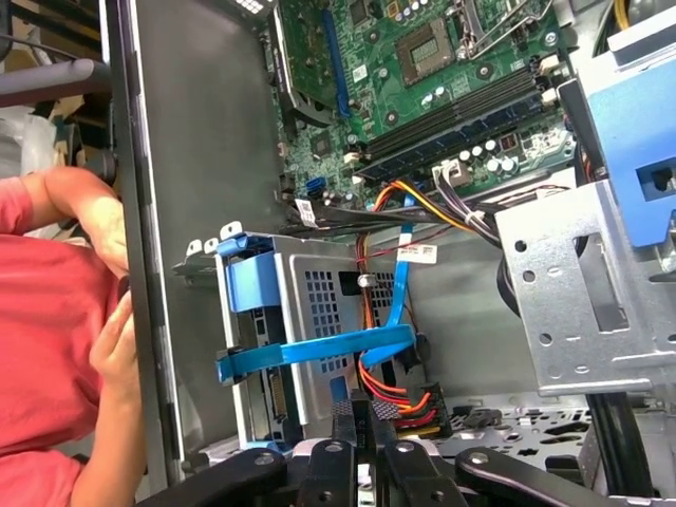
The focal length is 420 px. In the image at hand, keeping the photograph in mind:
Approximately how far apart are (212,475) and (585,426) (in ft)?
0.692

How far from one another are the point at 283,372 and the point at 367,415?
81mm

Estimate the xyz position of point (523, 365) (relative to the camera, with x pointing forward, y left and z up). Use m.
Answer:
(0.286, -0.129, -0.073)

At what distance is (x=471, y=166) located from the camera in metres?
0.292

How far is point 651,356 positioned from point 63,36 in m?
2.523

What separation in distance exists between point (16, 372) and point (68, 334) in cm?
9.1

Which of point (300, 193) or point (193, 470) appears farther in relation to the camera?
point (300, 193)

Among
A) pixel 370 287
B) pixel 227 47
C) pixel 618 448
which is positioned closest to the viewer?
pixel 618 448

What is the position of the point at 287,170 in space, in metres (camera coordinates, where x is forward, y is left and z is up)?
(0.398, 0.046, 0.085)

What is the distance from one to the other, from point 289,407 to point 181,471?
8.0cm

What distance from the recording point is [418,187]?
29.0cm

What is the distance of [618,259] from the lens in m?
0.119

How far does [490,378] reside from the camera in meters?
0.299

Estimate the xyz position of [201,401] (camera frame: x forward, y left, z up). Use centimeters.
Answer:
(26.2, 8.5, -8.9)

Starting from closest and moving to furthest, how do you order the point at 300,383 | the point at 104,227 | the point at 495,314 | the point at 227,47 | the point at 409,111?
the point at 300,383
the point at 495,314
the point at 409,111
the point at 227,47
the point at 104,227

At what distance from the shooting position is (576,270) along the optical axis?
0.126m

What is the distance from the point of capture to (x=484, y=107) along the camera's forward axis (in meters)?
0.284

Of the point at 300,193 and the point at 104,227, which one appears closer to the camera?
the point at 300,193

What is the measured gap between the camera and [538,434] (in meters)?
0.224

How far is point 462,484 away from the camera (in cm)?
10.2

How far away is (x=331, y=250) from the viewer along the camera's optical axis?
0.265 meters

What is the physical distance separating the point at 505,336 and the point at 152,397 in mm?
233

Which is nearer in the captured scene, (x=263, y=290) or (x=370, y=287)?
(x=263, y=290)
